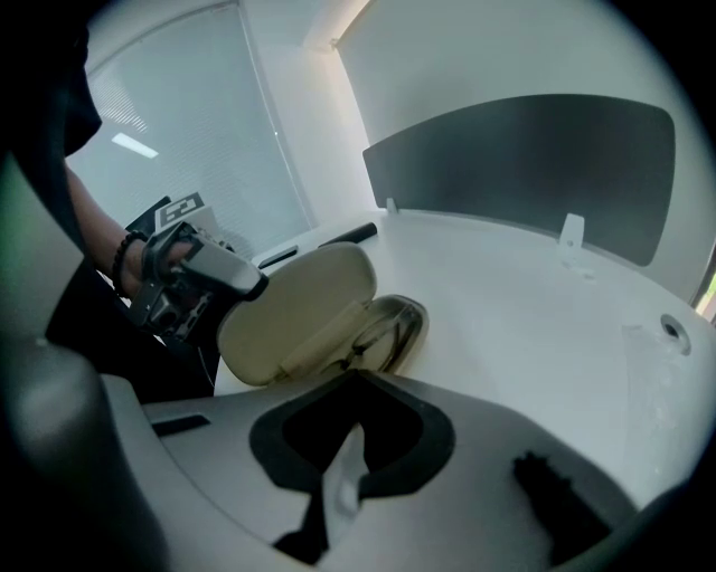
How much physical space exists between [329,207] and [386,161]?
43.2 centimetres

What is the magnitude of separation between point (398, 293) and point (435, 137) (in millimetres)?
385

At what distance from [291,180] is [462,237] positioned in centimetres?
80.8

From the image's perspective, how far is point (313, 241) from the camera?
58.7 cm

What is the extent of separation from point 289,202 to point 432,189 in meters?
0.679

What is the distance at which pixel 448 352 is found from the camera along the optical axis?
14.3cm

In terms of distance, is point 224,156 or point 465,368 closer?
point 465,368

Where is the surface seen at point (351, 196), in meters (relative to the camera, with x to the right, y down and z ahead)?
(-0.049, -0.480, 0.852)

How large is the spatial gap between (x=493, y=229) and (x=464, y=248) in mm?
110

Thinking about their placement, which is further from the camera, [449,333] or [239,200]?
[239,200]

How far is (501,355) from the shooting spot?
11.9 centimetres

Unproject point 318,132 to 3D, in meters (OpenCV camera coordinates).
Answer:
(-0.209, -0.749, 0.649)

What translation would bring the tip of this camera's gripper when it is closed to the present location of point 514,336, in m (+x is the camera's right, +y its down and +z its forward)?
(0.155, -0.002, 0.020)

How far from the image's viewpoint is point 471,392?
0.107m

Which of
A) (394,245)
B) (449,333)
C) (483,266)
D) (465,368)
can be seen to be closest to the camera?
(465,368)

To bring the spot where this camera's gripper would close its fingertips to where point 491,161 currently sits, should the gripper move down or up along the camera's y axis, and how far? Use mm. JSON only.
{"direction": "up", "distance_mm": 295}

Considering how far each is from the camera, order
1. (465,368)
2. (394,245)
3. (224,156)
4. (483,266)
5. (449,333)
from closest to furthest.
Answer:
(465,368)
(449,333)
(483,266)
(394,245)
(224,156)

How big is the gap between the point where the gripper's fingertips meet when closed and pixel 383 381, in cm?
2.8

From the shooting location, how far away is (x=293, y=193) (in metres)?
0.756

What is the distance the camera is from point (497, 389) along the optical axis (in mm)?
100

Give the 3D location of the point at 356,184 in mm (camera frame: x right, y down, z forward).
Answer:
(-24, -540, 835)

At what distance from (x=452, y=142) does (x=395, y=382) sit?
0.454 metres

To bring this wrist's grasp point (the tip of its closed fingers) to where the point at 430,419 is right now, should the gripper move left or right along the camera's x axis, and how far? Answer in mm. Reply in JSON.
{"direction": "right", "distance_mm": 34}

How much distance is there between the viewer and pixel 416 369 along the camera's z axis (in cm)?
14.0

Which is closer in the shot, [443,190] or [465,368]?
[465,368]

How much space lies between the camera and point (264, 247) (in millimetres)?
789

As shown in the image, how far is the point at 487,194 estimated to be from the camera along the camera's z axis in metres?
0.287
